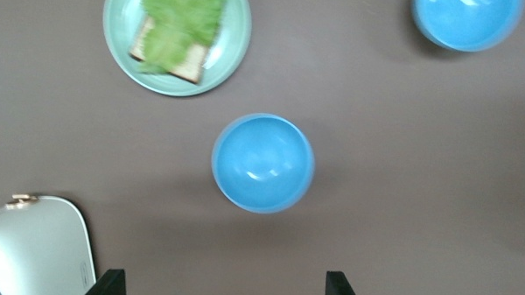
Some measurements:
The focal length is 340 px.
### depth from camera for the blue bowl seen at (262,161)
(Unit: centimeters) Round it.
51

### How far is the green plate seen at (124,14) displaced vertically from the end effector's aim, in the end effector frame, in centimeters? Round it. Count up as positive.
23

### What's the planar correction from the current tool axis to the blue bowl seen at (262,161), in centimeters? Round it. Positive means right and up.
[3, 2]

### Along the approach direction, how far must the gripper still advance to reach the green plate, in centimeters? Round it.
34

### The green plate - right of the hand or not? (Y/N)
N.

